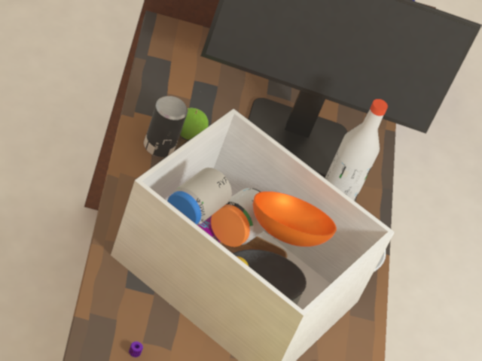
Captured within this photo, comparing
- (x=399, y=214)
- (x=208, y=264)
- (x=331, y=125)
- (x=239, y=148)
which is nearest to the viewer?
(x=208, y=264)

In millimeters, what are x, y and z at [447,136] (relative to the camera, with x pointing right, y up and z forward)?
(614, 131, 4446)

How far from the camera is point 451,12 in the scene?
4.856 metres

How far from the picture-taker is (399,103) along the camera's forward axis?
3.106m

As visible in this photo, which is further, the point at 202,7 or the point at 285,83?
the point at 202,7

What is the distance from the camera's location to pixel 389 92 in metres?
3.092

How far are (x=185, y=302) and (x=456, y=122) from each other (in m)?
1.890

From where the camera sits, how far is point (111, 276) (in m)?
2.851

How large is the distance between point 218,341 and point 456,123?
74.15 inches

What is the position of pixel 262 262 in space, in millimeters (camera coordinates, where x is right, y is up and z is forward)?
(42, -160, 2909)

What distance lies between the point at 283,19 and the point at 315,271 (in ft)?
1.672

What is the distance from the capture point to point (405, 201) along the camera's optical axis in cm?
421.3

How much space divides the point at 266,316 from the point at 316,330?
0.538ft

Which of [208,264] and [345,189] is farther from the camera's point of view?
[345,189]

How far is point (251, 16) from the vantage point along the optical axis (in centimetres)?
302.4

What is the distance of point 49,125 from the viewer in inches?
159.23

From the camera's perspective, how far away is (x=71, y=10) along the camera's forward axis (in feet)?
14.352
